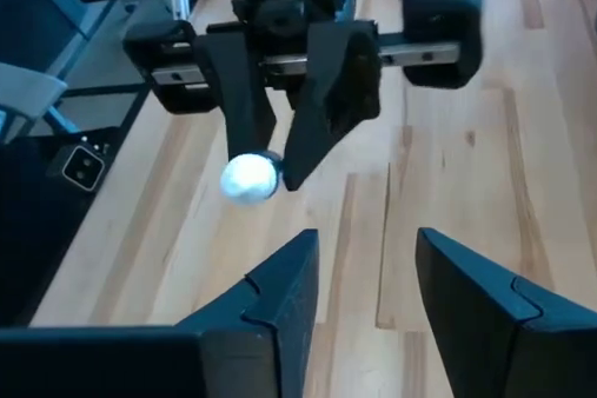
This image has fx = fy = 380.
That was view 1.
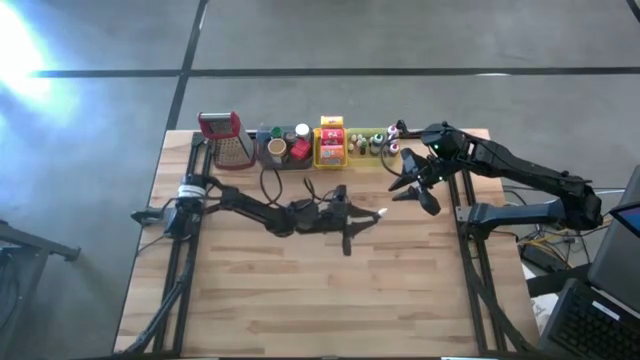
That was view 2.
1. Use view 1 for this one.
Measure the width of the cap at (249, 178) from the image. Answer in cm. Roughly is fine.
2 cm
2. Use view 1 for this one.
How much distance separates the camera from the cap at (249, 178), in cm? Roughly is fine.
12 cm
